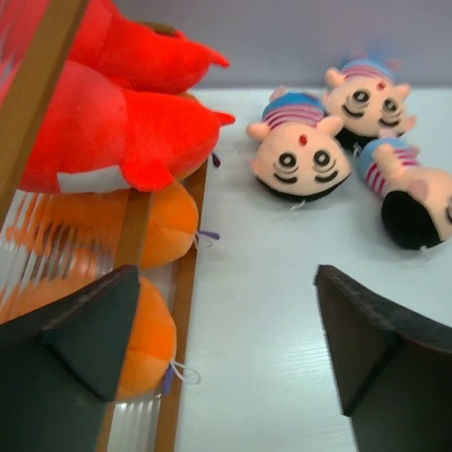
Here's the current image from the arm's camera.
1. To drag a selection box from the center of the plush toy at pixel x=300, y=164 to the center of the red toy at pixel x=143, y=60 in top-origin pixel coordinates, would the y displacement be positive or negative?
Negative.
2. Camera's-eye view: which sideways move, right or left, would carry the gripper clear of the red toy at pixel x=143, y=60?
Right.
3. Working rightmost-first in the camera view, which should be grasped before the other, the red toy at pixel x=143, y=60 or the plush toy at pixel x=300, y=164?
The plush toy.
